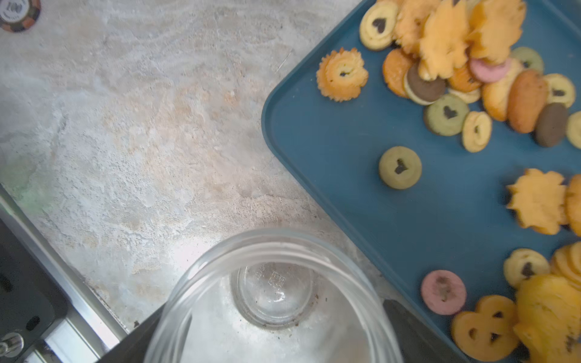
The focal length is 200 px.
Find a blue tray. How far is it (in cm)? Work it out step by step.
Pixel: (444, 223)
Opposite edges: (313, 49), (515, 248)
Size in the image = sqrt((515 - 313)^2 + (248 - 49)^2) = 284 px
True size: about 21.7 cm
Distance from the camera = focal length * true size / size in the image = 200 * 21.7 / 284 = 15.3 cm
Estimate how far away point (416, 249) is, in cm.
15.9
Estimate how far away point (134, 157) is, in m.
0.172
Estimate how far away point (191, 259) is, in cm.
16.4
